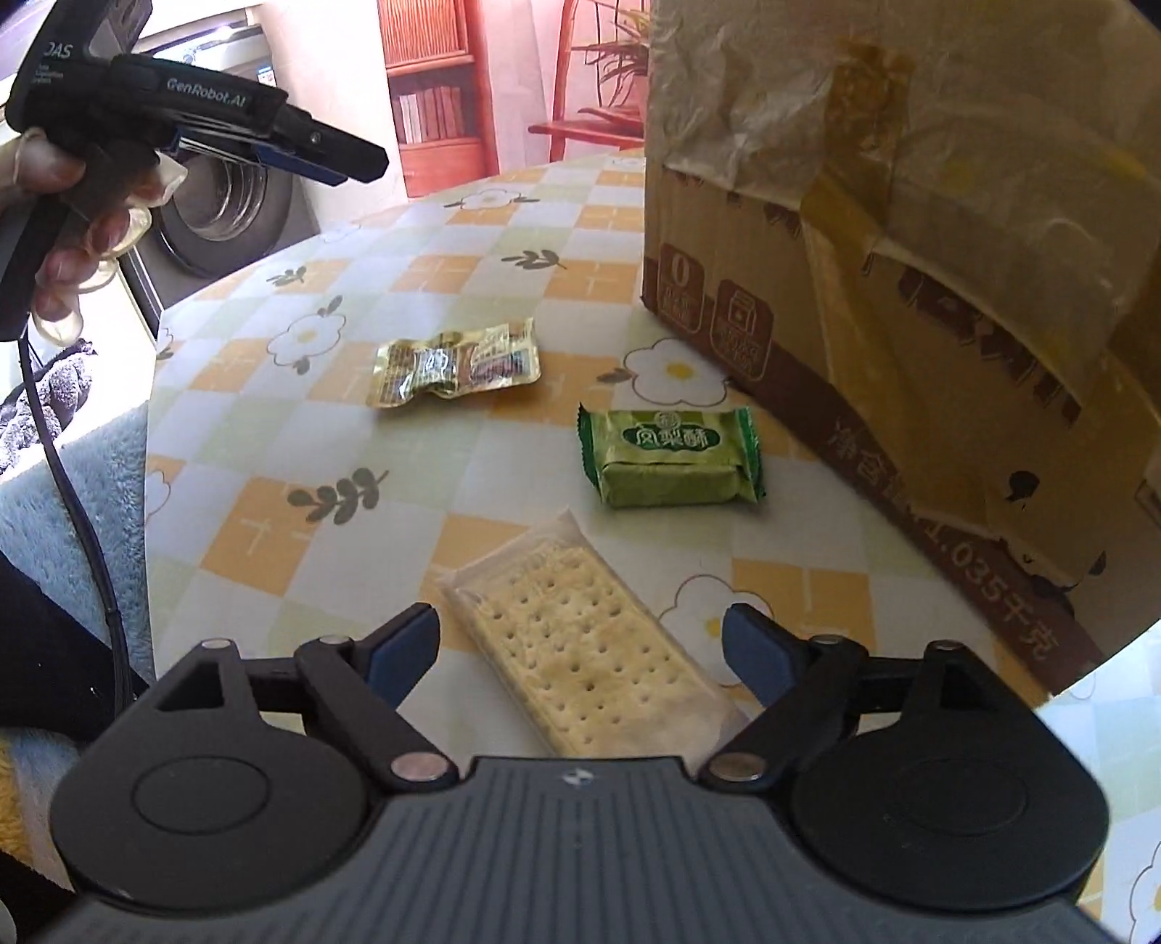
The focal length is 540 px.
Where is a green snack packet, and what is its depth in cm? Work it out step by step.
Location: (672, 454)
Edges: (583, 457), (760, 457)
Size in pixels = 760 - 583 = 177 px
Actual size ≈ 7.3 cm
Depth = focal length · actual size / size in pixels = 540 · 7.3 / 177 = 22.3 cm
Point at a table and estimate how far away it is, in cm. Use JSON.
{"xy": [465, 277], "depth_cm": 34.5}
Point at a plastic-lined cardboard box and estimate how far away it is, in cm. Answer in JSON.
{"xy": [908, 255], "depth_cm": 13.7}
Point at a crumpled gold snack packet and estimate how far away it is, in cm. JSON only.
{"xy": [458, 364], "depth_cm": 26.8}
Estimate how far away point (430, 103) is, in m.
0.788
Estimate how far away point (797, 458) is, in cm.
22.5
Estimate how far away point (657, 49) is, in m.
0.184
